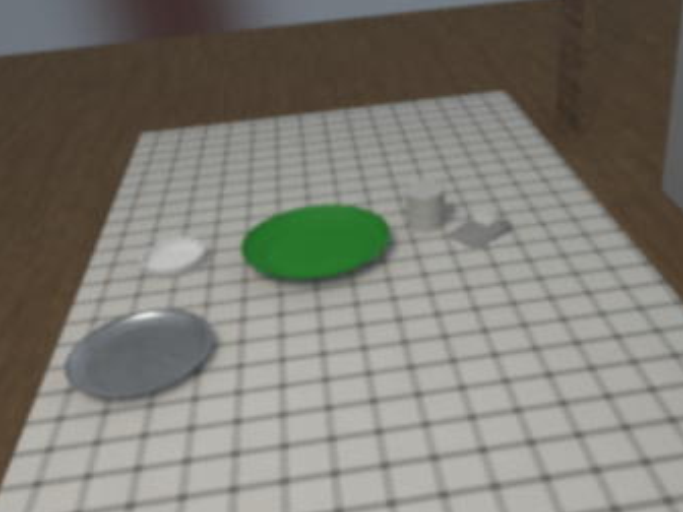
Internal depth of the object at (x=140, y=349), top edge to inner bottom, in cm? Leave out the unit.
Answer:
0.9
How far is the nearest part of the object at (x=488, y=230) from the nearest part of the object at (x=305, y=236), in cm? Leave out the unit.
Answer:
7.2
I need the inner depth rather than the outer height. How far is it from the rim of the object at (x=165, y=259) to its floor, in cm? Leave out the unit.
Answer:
1.3
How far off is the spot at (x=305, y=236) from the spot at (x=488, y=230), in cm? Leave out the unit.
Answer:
23.6
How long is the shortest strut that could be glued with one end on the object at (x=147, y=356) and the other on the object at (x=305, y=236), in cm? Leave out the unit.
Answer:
9.4
